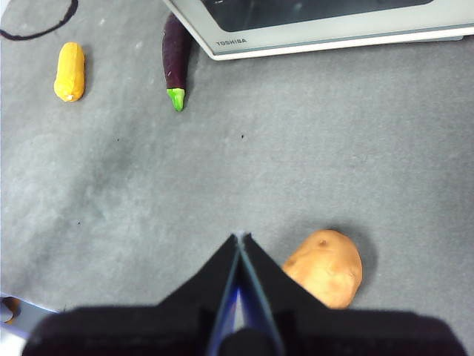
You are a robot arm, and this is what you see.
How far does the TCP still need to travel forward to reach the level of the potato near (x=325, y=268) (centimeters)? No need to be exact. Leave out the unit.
12

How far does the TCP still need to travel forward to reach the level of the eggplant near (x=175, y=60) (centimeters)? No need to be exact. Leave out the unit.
38

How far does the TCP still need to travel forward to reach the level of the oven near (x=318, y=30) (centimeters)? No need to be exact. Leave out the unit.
27

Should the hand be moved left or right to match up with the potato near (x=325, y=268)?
right

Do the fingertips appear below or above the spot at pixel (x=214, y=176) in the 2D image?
below

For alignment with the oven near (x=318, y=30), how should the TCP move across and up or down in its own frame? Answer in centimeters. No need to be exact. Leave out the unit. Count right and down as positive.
[8, -9]

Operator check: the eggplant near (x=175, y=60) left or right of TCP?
left

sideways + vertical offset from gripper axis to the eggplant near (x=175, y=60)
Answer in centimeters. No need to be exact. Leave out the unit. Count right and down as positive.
[-9, -5]

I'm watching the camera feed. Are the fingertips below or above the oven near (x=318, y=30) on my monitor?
below

